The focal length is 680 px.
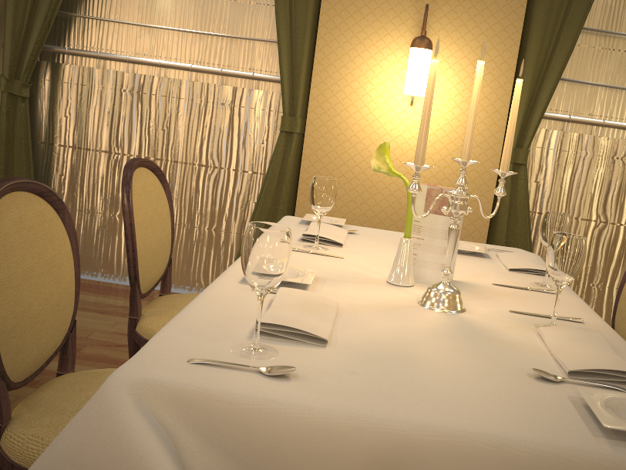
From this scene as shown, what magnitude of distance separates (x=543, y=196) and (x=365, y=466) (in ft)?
10.4

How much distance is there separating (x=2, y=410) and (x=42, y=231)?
0.40 meters

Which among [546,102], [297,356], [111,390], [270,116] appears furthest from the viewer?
[270,116]

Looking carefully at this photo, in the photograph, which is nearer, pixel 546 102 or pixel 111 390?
pixel 111 390

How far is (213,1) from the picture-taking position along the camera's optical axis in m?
3.94

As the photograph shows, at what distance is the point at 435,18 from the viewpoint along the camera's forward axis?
3.60 m

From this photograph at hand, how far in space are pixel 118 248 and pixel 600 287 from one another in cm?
287

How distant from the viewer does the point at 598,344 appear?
145 centimetres

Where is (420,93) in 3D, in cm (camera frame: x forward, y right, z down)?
(337, 54, -70)

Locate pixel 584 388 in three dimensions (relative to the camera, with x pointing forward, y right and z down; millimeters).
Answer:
(1177, 473, 267)

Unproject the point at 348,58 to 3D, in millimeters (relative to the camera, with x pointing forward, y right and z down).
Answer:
(3685, 191, -958)

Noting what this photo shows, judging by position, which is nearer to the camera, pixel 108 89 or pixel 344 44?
pixel 344 44

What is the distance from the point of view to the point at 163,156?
409 cm

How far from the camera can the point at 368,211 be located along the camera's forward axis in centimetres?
381

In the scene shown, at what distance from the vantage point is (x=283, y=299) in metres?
1.49

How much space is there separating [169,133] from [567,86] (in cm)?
232

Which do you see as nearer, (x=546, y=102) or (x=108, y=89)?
(x=546, y=102)

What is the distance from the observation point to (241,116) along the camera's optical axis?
3985 millimetres

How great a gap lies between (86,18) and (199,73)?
73 centimetres

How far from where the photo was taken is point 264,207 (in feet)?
12.8

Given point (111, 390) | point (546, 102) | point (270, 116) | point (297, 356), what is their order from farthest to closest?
point (270, 116), point (546, 102), point (297, 356), point (111, 390)

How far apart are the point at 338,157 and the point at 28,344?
247 cm

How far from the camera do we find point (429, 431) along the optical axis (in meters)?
1.02
